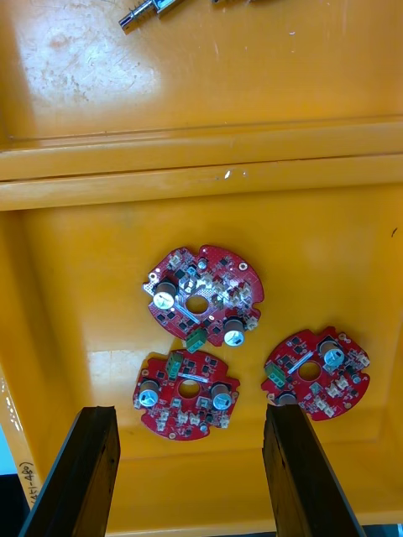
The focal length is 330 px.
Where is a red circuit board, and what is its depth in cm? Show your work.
Pixel: (332, 392)
Edge pixels: (272, 353), (365, 391)
Size in the image = √((365 − 272)² + (391 − 353)²) = 100 px
Actual size ≈ 9.1 cm
Distance = focal length × actual size ÷ size in the image = 330 × 9.1 ÷ 100 = 30.0 cm
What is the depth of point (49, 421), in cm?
26.8
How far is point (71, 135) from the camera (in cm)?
22.5
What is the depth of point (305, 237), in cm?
25.3
